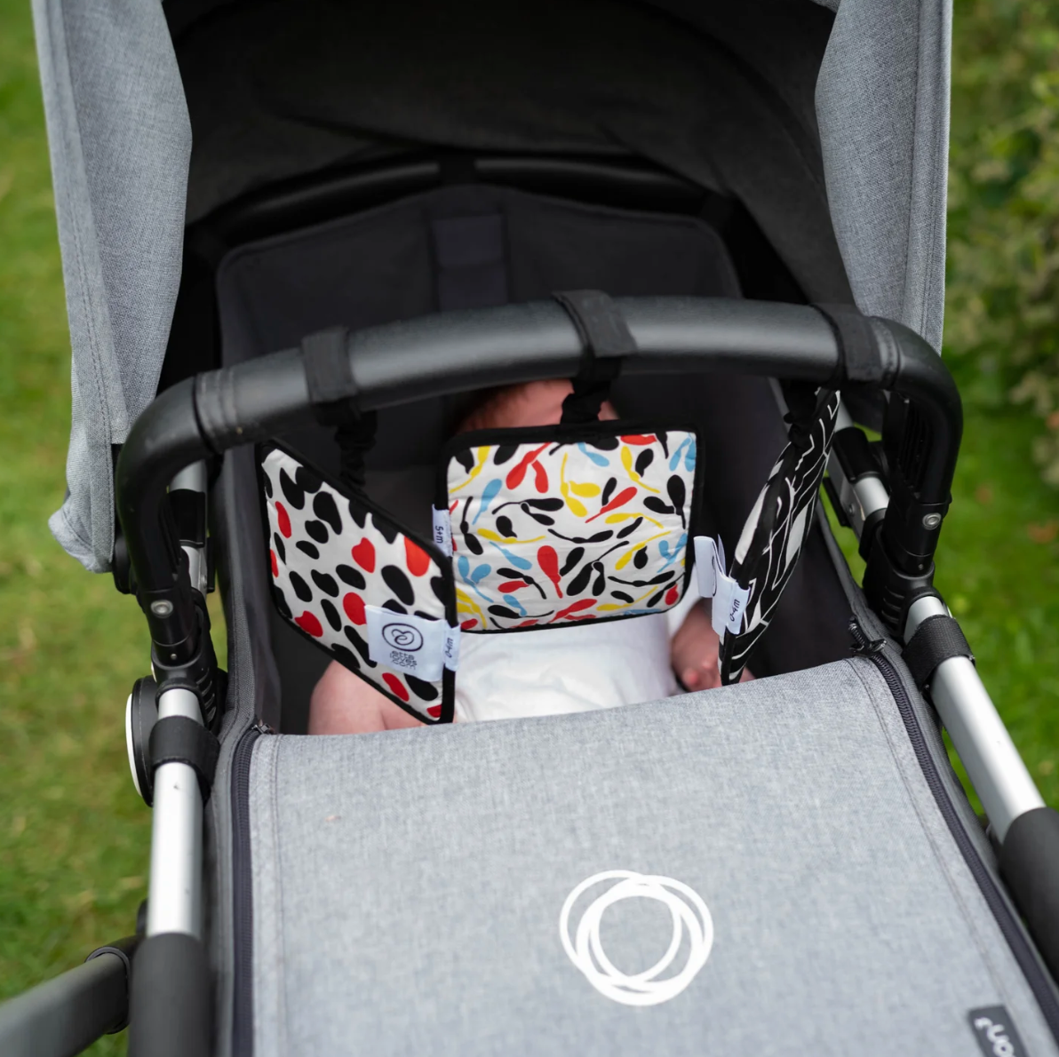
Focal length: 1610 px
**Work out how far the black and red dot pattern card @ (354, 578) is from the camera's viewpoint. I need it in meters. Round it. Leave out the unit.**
0.88

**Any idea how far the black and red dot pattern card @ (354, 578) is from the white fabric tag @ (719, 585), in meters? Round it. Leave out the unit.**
0.21

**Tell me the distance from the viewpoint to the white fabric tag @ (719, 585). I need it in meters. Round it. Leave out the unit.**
0.93

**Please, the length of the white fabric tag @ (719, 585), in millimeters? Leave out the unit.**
59

